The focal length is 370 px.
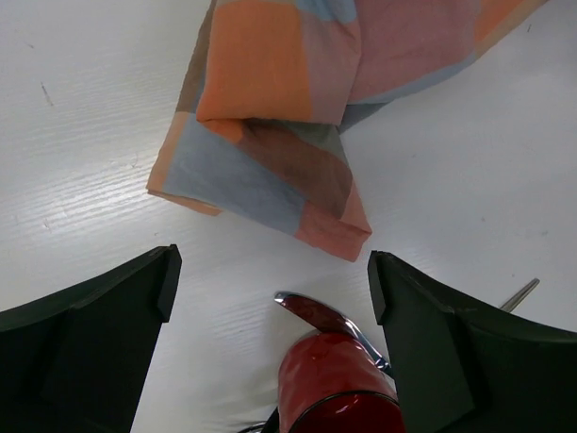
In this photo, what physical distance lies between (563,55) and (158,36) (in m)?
0.321

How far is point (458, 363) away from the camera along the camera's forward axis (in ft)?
0.249

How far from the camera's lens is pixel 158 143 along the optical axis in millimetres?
267

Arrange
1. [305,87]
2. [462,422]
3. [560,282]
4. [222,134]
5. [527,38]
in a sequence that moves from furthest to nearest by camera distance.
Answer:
[560,282]
[527,38]
[305,87]
[222,134]
[462,422]

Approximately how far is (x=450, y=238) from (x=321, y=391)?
0.170 m

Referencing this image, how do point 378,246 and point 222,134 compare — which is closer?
point 222,134

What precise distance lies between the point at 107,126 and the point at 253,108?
0.394 feet

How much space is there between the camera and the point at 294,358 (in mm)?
285

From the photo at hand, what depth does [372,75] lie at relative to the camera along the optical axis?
258 millimetres

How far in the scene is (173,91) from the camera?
0.262m

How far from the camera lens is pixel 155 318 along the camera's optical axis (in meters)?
0.133

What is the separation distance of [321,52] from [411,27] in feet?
0.220

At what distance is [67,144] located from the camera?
25.7cm

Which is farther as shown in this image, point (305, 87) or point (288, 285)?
point (288, 285)

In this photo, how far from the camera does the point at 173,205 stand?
0.902ft

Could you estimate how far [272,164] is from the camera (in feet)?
0.741

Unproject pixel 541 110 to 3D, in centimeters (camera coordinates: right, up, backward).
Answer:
(21.3, 8.9, -30.9)

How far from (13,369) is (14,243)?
0.819 feet

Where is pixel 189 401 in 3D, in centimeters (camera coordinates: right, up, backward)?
(-8.2, -15.3, -30.5)

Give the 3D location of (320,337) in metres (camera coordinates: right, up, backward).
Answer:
(0.025, -0.097, -0.298)

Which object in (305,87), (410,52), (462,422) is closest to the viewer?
(462,422)

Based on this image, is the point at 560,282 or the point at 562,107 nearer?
the point at 562,107

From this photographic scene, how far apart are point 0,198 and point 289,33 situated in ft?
0.756
